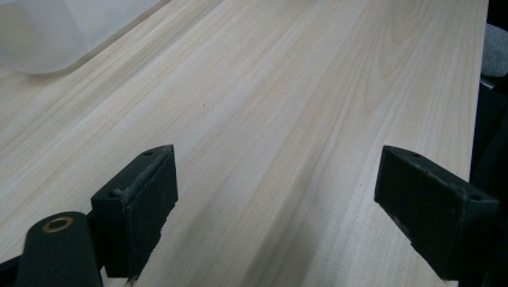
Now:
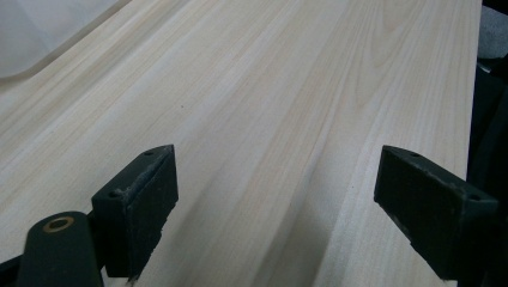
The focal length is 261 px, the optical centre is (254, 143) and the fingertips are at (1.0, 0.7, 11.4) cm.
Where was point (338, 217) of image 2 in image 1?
[347, 211]
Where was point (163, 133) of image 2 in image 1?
[186, 128]
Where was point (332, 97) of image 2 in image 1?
[342, 102]
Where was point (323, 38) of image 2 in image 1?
[335, 48]
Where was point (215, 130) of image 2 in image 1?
[233, 128]
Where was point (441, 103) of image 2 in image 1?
[445, 112]
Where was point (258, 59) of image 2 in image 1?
[274, 65]
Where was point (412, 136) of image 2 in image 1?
[418, 141]
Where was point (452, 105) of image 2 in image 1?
[456, 114]
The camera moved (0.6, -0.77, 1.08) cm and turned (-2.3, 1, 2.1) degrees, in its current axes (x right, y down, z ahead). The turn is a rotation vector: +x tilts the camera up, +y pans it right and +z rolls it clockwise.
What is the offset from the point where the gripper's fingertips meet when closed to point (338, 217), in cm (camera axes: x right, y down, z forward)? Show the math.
Match in image 1: (347, 211)
Lens distortion: small
Without the rotation = (347, 211) rotated by (2.3, -1, -2.1) degrees = (343, 196)
Parallax in y = 196 - 217 = -21 px
Pixels from centre = 196 - 143 = 53 px
Depth = (focal length · move down - pixels from centre · move ahead) / parallax = (261 · (-0.77) - 53 · 1.08) / (-21) = (-200.97 - 57.24) / (-21) = -258.21 / (-21) = 12.3 cm
Right of the camera = (x - centre x) · depth / focal length = (338 - 254) · 12.3 / 261 = 4.0 cm
Down from the camera = (y - centre y) · depth / focal length = (217 - 143) · 12.3 / 261 = 3.5 cm
Offset = (right, down, depth) - fingertips = (4.0, 3.5, 12.3) - (1.0, 0.7, 11.4) = (3.0, 2.8, 0.9) cm
Is that point where the fingertips would close? no
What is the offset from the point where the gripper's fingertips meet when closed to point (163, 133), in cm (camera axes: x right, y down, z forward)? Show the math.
Match in image 1: (186, 128)
Lens distortion: small
Without the rotation = (186, 128) rotated by (2.3, -1, -2.1) degrees = (180, 120)
Parallax in x = 180 - 163 = 17 px
Pixels from centre = 180 - 254 = -74 px
Depth = (focal length · move right - pixels from centre · move ahead) / parallax = (261 · 0.6 - (-74) · 1.08) / 17 = (156.6 - (-79.92)) / 17 = 236.52 / 17 = 13.9 cm
Right of the camera = (x - centre x) · depth / focal length = (163 - 254) · 13.9 / 261 = -4.8 cm
Down from the camera = (y - centre y) · depth / focal length = (133 - 143) · 13.9 / 261 = -0.5 cm
Offset = (right, down, depth) - fingertips = (-4.8, -0.5, 13.9) - (1.0, 0.7, 11.4) = (-5.8, -1.2, 2.5) cm
Is that point where the fingertips would close? no
